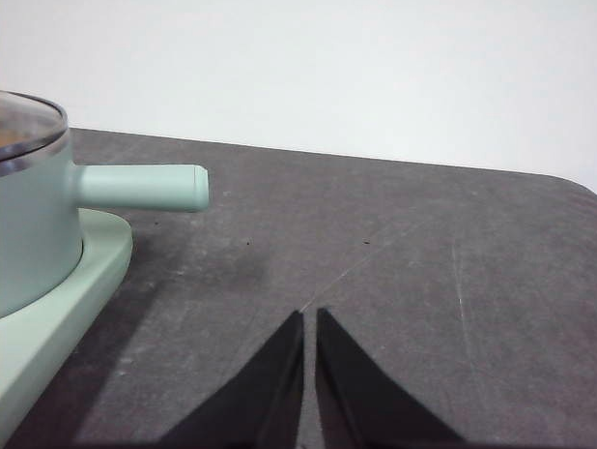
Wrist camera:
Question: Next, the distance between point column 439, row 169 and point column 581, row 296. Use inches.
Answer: About 13.1 in.

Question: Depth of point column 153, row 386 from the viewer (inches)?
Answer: The depth is 11.0 in.

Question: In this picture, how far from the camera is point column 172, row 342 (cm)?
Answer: Its depth is about 31.5 cm.

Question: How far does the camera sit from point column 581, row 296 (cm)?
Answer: Estimated at 41.3 cm.

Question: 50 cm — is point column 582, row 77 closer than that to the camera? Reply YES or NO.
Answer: NO

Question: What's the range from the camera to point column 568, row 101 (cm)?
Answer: The camera is 66.6 cm from point column 568, row 101.

